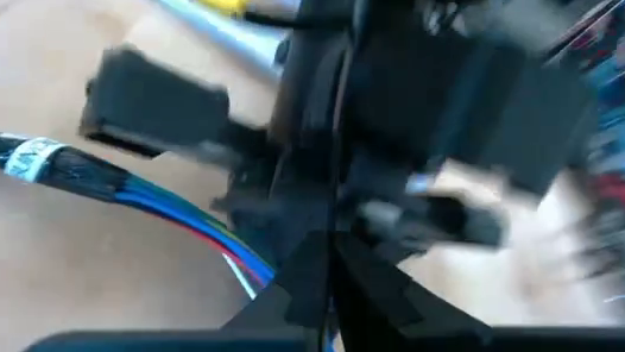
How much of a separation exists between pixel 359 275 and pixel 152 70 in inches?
2.95

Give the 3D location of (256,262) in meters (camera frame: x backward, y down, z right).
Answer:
(-0.127, 0.029, -0.019)

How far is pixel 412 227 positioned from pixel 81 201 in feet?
0.399

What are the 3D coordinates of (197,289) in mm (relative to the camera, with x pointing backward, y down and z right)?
(-143, 43, -44)

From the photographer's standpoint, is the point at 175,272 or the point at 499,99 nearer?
the point at 499,99

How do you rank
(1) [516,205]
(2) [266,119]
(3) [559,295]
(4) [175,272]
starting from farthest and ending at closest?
1. (1) [516,205]
2. (3) [559,295]
3. (2) [266,119]
4. (4) [175,272]

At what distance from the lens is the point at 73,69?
0.522ft

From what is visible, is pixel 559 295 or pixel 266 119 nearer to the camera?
pixel 266 119

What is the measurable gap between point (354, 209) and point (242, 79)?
5.02 inches

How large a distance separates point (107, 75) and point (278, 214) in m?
0.064

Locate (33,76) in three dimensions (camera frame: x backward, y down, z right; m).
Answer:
(-0.147, -0.039, -0.110)

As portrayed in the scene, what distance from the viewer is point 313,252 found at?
89 mm

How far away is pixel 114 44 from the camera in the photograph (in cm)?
18.0

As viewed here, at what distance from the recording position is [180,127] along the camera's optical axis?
10.6 cm

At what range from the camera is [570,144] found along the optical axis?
10.6 centimetres

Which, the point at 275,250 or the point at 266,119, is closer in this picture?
the point at 275,250

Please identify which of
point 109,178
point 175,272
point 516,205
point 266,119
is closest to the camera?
point 109,178

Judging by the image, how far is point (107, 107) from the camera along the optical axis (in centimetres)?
9.3

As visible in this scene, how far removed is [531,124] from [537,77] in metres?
0.012

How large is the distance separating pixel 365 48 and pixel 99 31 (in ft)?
0.449

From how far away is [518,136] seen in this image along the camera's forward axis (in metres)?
0.103

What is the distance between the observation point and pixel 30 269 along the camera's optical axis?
0.113 m

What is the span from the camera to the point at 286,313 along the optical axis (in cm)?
6.2
